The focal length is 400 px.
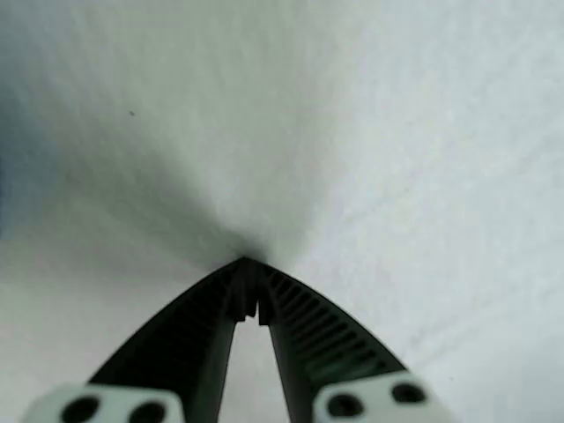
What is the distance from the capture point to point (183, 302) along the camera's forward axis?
0.341 ft

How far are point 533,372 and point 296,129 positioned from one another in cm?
17.2

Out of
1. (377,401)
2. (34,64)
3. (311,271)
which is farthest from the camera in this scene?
(311,271)

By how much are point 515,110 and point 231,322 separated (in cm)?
10.6

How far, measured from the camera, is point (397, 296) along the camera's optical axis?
0.525 feet

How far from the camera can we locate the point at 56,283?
5.70 inches

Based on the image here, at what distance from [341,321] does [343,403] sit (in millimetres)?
27

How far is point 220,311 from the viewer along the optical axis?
0.103 meters

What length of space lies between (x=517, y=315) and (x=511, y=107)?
95 millimetres

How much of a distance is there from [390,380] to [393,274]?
8.2 centimetres

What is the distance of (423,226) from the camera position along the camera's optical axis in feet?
0.467

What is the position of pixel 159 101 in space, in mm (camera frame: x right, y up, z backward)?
(-35, 31, -113)

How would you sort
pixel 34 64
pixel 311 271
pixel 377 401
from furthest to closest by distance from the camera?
pixel 311 271 → pixel 34 64 → pixel 377 401

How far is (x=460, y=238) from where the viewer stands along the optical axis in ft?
0.480

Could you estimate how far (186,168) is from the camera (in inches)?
4.89

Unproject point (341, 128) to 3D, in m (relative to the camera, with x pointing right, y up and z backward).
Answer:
(0.018, 0.025, -0.121)

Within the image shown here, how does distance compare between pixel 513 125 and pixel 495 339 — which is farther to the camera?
pixel 495 339

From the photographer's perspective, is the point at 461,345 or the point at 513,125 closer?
the point at 513,125

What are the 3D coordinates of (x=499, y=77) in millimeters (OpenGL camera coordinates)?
(63, 39, -116)

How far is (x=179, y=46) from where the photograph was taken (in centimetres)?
10.6

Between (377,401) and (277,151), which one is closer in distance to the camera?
(377,401)

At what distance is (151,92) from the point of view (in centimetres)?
11.2

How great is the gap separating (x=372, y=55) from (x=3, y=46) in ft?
0.321
